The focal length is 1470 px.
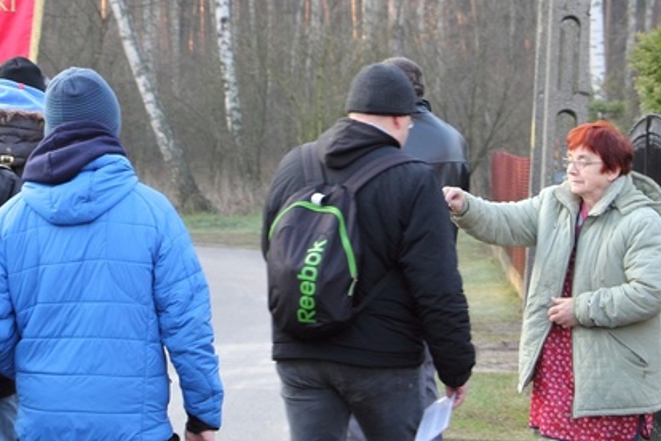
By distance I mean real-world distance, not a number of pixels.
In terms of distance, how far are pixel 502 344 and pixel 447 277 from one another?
25.9 feet

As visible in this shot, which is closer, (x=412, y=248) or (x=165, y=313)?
(x=165, y=313)

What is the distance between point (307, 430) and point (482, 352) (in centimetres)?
735

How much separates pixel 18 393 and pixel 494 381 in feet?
22.7

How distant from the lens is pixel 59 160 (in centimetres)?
455

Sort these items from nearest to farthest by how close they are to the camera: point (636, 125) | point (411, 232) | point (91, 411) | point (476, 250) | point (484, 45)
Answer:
1. point (91, 411)
2. point (411, 232)
3. point (636, 125)
4. point (476, 250)
5. point (484, 45)

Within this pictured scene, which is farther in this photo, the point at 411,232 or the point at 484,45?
the point at 484,45

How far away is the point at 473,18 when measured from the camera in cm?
3090

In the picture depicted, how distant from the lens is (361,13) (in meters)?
38.4

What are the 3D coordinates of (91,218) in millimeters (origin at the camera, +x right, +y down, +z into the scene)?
(-729, -7, 4494)

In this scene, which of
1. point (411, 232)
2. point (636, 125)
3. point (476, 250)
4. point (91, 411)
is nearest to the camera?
point (91, 411)

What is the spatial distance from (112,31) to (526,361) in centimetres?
3013

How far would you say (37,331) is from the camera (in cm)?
451

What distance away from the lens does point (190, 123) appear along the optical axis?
33670mm

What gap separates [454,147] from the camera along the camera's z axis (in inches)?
279

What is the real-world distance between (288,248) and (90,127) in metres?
1.02

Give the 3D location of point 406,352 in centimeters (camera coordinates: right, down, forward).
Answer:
(28, 48, 541)

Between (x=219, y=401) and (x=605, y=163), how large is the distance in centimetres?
192

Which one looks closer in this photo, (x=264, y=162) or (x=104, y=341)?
(x=104, y=341)

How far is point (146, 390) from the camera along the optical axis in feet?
14.7

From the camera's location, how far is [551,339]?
5.82 metres

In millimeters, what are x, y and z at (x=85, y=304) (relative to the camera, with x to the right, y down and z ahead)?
(-741, 253, 4454)

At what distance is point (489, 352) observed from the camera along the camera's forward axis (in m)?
12.7
